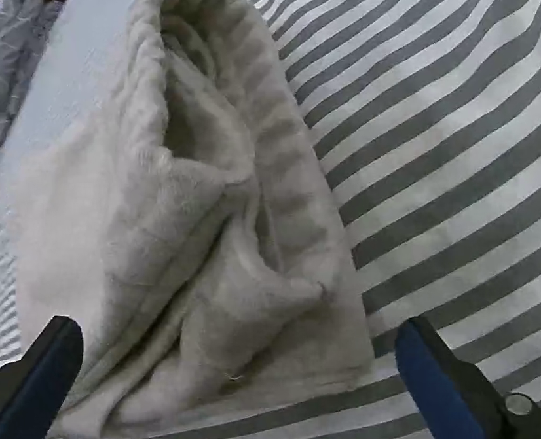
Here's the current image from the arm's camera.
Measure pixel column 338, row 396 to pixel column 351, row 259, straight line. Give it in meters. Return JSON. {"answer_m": 0.050}
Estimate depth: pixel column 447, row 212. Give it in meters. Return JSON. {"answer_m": 0.122}
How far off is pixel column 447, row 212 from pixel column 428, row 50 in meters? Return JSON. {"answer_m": 0.067}
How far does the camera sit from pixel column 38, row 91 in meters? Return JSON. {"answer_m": 0.772}
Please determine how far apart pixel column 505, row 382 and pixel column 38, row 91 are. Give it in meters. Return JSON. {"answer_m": 0.961}
